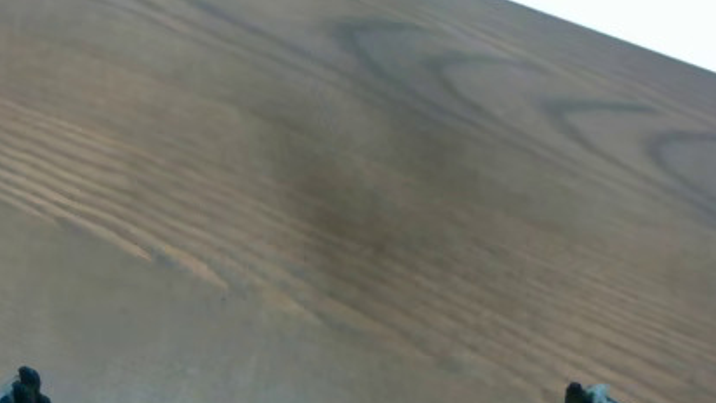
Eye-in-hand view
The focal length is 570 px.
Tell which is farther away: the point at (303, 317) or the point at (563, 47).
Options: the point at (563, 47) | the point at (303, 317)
the point at (563, 47)
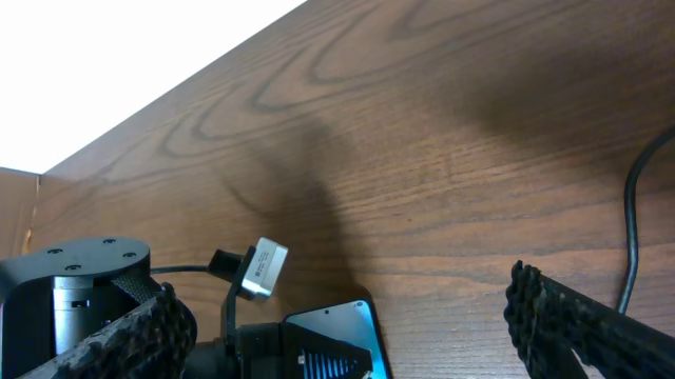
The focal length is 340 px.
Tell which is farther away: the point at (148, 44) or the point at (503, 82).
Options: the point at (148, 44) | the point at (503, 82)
the point at (148, 44)
